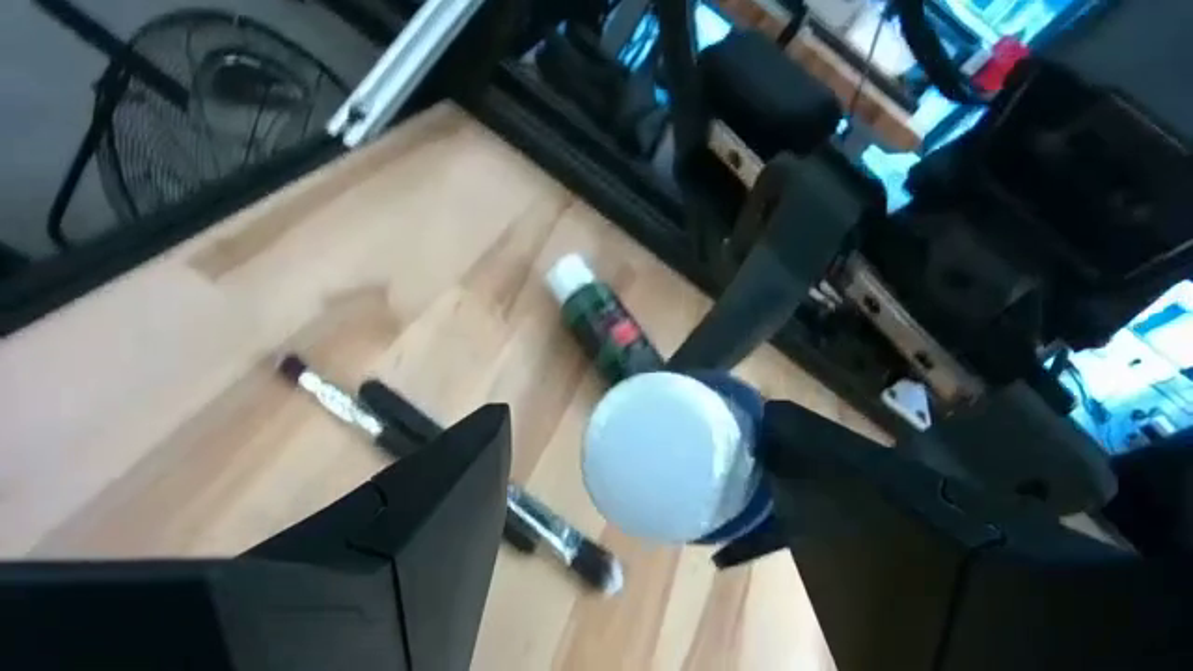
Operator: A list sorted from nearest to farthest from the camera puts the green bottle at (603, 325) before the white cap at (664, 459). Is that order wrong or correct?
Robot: Wrong.
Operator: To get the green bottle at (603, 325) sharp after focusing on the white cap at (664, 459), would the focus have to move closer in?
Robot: No.
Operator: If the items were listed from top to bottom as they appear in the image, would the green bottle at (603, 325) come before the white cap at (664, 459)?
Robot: Yes.
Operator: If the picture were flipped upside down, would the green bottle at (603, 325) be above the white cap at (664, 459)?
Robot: No.
